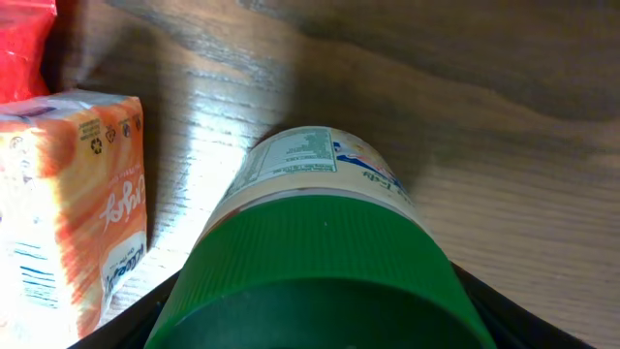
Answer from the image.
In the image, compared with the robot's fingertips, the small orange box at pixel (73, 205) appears higher.
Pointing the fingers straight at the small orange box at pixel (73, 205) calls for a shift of 6.3 centimetres to the left and 2.8 centimetres up.
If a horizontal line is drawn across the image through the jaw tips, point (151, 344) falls below it.
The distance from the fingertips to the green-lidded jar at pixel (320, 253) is 4.3 centimetres.
